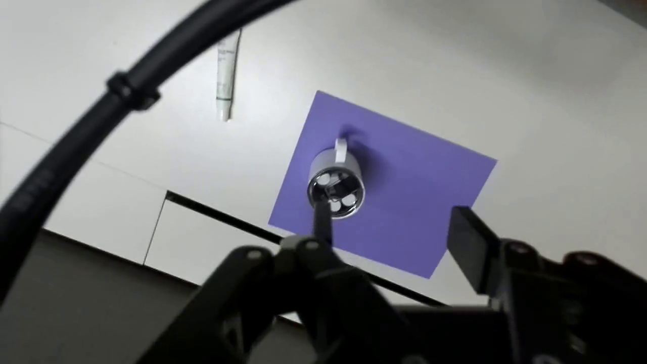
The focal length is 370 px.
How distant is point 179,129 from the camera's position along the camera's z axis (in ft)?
2.010

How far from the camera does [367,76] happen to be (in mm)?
574

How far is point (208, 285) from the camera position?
0.333 feet

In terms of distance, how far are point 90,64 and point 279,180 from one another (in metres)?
0.342

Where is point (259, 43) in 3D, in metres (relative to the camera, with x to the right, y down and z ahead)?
(-0.099, -0.211, 0.558)

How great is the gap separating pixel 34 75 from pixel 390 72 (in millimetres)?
555

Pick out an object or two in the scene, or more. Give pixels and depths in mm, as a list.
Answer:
- shiny lid (340, 189): 553 mm

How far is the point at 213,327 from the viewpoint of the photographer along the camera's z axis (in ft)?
0.281

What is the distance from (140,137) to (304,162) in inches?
10.89

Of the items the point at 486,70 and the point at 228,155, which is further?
the point at 228,155

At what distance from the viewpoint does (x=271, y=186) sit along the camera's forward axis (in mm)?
649

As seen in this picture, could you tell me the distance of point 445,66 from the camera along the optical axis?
566mm

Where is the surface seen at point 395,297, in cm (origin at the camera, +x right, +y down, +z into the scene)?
(14.0, 22.7, 73.8)

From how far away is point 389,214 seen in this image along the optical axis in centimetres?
66.5

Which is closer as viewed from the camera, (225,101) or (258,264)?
(258,264)

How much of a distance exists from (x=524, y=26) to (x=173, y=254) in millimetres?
705

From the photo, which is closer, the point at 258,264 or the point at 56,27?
the point at 258,264

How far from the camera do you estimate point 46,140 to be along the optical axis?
0.621 meters
